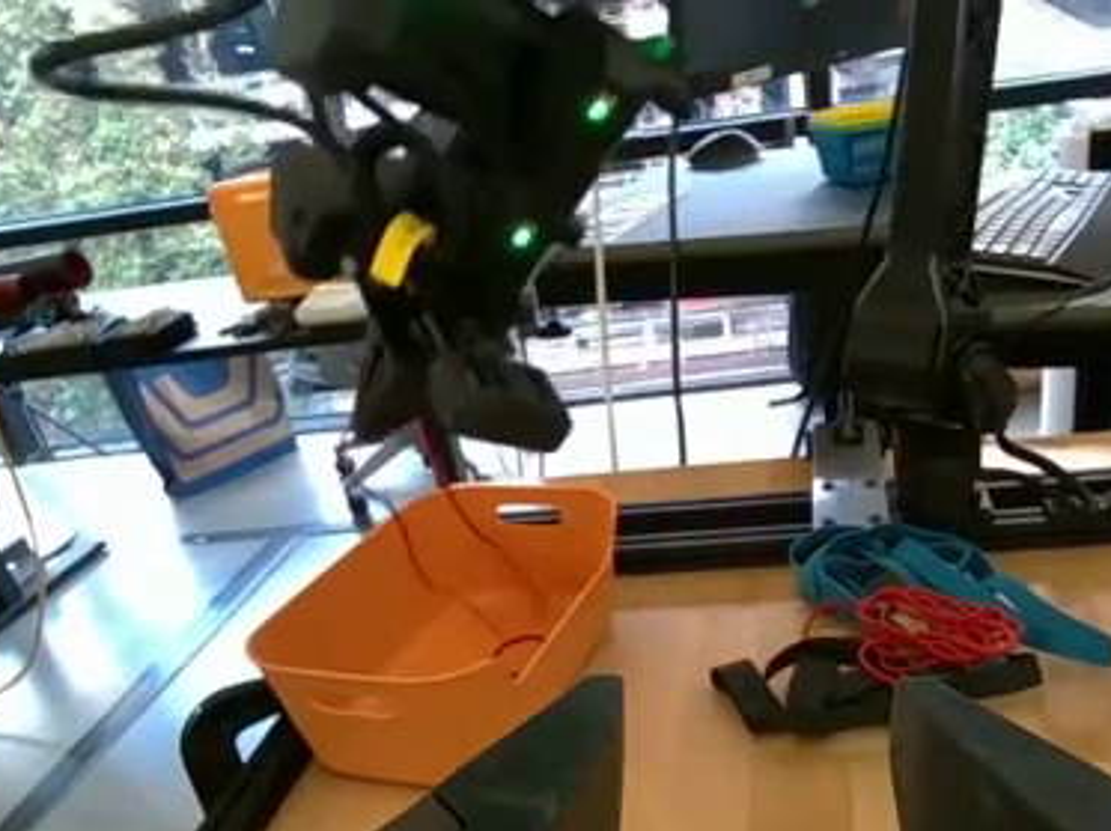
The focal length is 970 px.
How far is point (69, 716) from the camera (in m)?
2.21
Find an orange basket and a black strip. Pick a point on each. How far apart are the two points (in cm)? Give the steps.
Orange basket: at (501, 609), depth ~ 62.4 cm
Black strip: at (46, 799), depth ~ 193.3 cm
Gap in the image plane ~ 125.9 cm
Depth gap = 193.3 - 62.4 = 130.9 cm
Total distance = sqrt(gap in the image plane**2 + depth gap**2) = sqrt(125.9**2 + 130.9**2) = 181.6 cm
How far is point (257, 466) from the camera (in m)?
3.43
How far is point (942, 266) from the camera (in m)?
0.54
